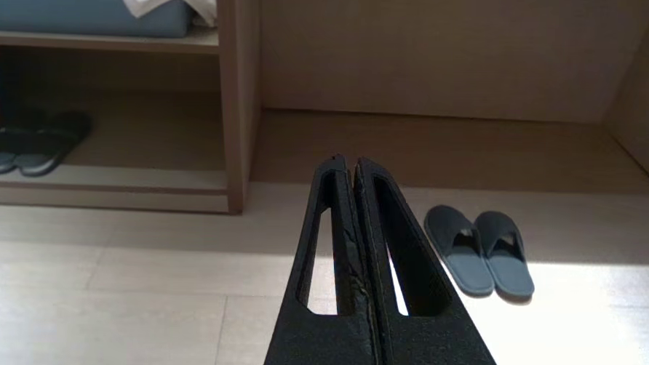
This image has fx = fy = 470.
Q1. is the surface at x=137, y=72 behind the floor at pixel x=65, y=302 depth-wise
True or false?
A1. true

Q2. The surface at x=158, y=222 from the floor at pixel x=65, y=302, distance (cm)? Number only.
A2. 27.0

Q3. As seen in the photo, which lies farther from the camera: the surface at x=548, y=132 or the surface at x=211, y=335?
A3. surface at x=548, y=132

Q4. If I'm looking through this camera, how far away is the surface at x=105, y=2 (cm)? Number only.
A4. 87.4

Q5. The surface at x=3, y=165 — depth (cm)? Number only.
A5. 109.1

